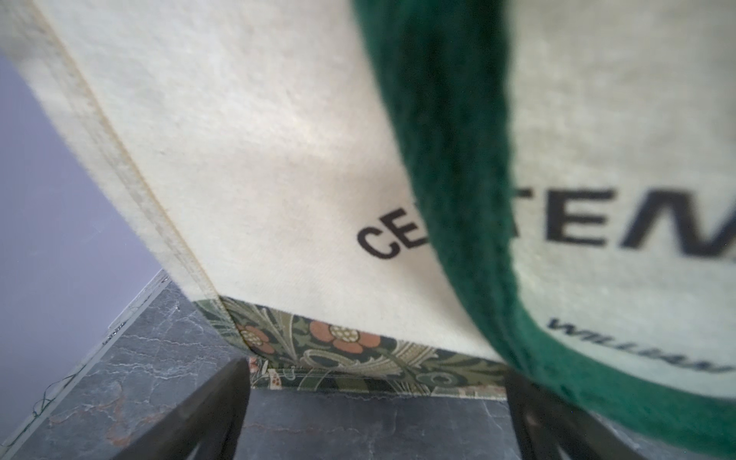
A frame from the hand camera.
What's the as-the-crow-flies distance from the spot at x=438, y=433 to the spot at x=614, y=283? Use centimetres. 15.1 cm
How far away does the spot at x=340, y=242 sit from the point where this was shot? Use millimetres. 72 mm
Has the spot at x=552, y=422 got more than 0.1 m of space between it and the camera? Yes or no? no
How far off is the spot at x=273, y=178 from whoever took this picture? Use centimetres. 6.3 cm
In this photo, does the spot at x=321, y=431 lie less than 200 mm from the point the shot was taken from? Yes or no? yes
